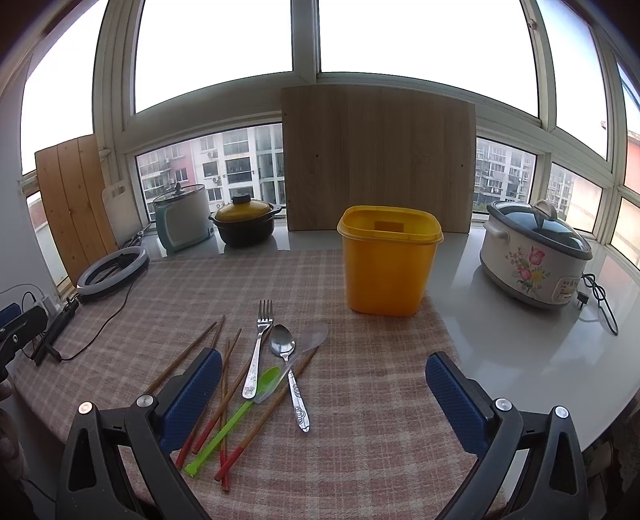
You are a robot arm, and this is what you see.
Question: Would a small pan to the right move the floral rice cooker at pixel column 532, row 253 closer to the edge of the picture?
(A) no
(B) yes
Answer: A

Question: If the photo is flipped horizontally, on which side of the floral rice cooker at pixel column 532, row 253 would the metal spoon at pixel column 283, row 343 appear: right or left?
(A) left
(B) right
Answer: B

